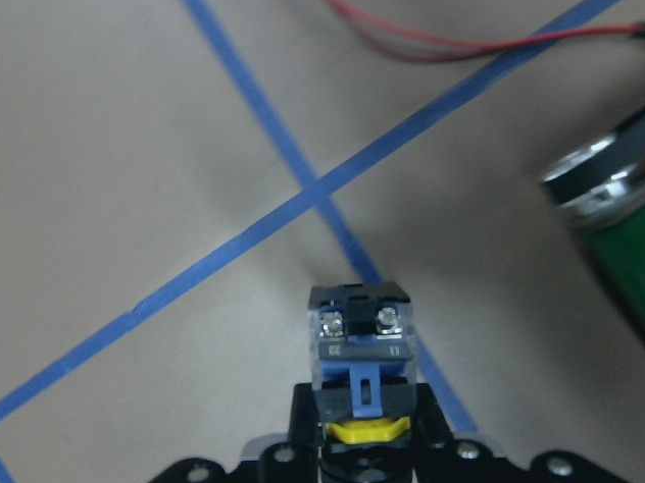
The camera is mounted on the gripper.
Is the point at (376, 321) nearer to the camera than the point at (253, 363), or the other way round? Tell me briefly.
The nearer one is the point at (376, 321).
From this vantage point, how far off is the point at (291, 156)? Tell me briefly.
Maybe 246 mm.
distance from camera to the point at (299, 279)? Tell me briefly.
248 mm or so.
please estimate depth for the point at (270, 278)
Tell me briefly.
The depth is 250 mm.
Is the point at (214, 263) out past 500 mm from the camera?
No
Find the distance between the point at (593, 30) and the camera. Tell me briefly.
225 mm from the camera.
what is distance between the point at (270, 278) and the point at (376, 321)
Tell me briefly.
Looks like 120 mm.
